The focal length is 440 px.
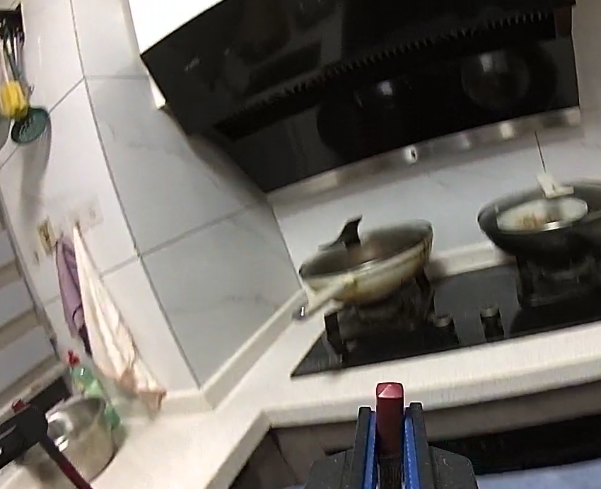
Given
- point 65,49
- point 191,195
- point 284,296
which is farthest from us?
point 284,296

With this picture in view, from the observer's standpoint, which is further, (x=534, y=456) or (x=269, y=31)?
(x=269, y=31)

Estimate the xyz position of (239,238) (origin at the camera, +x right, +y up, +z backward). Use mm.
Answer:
(-164, 19, -1170)

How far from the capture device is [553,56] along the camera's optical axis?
80.6 centimetres

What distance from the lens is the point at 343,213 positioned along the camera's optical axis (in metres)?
1.280

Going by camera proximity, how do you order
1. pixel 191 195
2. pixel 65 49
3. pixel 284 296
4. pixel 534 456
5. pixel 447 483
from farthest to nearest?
pixel 284 296 → pixel 191 195 → pixel 65 49 → pixel 534 456 → pixel 447 483

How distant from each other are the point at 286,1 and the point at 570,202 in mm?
742

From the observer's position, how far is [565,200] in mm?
858

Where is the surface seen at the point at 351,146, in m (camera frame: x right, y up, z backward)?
(0.125, 0.254, -1.116)

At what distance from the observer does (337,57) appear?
836mm

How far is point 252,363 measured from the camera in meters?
1.046

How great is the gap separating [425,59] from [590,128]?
1.586 ft

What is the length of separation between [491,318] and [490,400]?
0.550 feet

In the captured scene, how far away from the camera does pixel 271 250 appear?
130.1cm

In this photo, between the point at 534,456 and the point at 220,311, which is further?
the point at 220,311

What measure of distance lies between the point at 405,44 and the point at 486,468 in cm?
83.0

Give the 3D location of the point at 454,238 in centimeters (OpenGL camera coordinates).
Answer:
(42.4, 2.2, -116.8)

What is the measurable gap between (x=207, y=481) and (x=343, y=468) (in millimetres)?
659

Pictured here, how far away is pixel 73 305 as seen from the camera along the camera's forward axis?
0.902 meters

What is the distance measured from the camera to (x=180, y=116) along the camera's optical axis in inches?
39.46

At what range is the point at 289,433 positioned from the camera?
81.9 centimetres

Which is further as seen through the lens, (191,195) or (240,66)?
(191,195)

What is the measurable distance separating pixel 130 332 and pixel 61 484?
37.7cm
